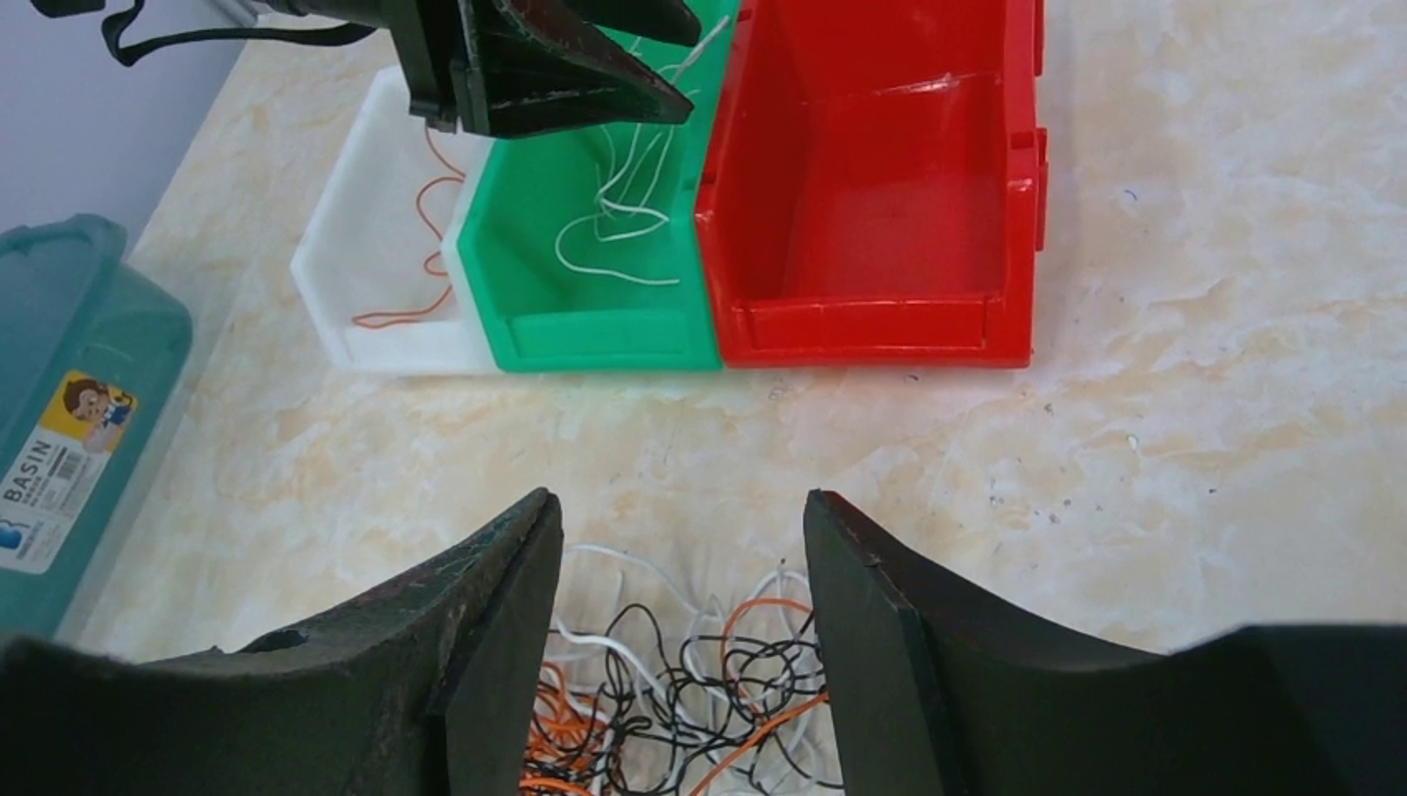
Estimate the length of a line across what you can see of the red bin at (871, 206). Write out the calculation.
Real size: about 12.3 cm
Edge pixels: (699, 183), (1044, 183)
Size in the image = 1044 - 699 = 345 px
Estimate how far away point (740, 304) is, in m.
0.289
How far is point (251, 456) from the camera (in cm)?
46.0
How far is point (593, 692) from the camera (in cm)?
29.8
